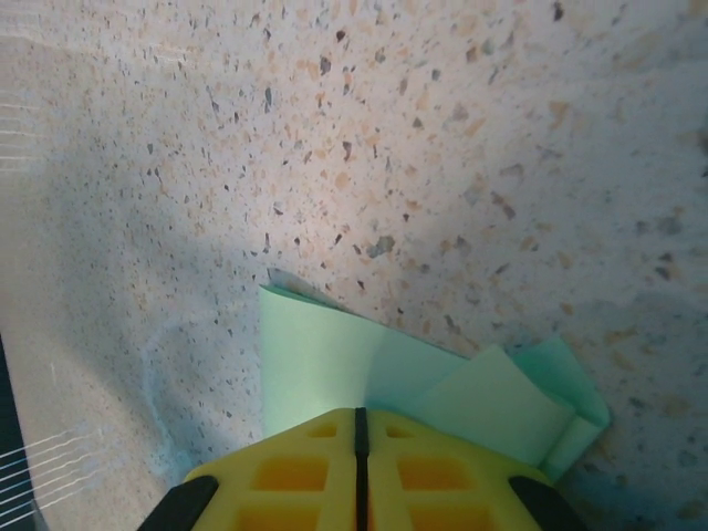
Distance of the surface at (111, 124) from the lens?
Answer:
174 millimetres
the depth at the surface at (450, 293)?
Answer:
75 millimetres
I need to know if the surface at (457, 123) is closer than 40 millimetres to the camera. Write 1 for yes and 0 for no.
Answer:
0
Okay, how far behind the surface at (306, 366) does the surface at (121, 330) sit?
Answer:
103 millimetres
